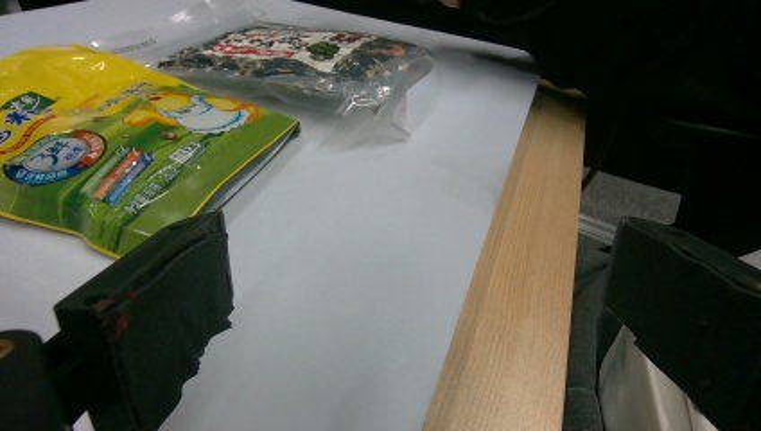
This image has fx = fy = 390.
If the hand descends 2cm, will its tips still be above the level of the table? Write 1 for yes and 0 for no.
1

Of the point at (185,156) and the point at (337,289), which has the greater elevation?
the point at (185,156)

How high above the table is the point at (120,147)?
2.3cm

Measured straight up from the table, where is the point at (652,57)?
5.1cm

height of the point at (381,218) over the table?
0.0cm

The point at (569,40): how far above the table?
4.7cm

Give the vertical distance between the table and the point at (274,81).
2.2cm

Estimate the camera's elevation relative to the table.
13.7cm

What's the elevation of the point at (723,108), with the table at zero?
3.1cm

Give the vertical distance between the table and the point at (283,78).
2.4cm

